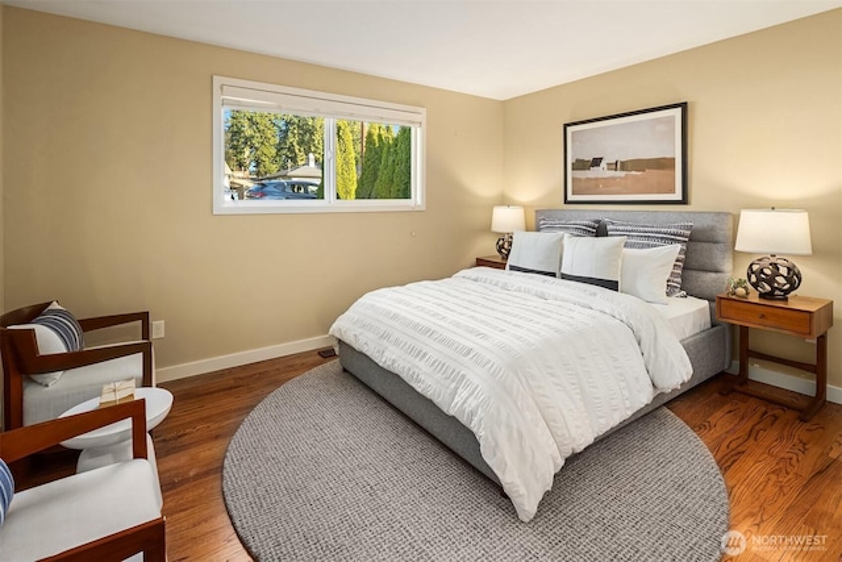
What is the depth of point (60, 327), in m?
2.351
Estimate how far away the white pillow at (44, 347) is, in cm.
212.3
